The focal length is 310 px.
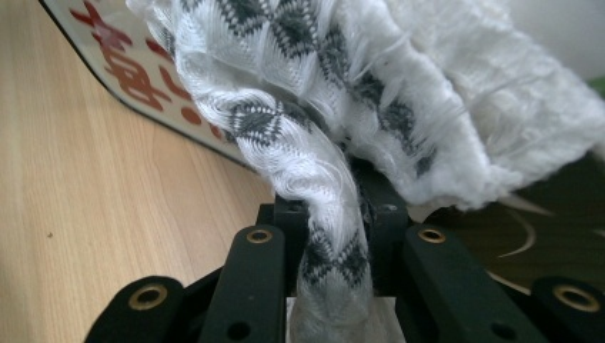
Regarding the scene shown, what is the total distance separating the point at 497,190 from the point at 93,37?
0.603 ft

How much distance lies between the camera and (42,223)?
19.0 cm

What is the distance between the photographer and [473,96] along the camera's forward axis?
6.8 centimetres

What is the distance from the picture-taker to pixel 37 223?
0.625 ft

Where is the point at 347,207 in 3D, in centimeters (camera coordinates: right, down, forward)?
(1.1, 0.9, 7.4)

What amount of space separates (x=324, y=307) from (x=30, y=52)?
1.043 ft

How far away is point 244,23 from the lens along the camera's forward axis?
71mm

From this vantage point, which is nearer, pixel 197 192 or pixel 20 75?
pixel 197 192

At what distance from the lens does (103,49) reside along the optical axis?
0.512 ft

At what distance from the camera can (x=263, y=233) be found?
0.239ft

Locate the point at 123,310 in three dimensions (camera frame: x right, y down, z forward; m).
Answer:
(-0.030, 0.024, 0.053)

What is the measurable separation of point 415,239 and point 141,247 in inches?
5.97

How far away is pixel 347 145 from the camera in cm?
8.7

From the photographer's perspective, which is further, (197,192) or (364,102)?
(197,192)

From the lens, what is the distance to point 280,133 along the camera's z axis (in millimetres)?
75

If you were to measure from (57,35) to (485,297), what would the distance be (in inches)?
13.14

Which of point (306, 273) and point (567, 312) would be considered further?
point (306, 273)

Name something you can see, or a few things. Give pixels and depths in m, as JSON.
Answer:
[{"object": "cloth", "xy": [328, 143], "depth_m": 0.079}, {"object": "board", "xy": [134, 70], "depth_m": 0.154}]
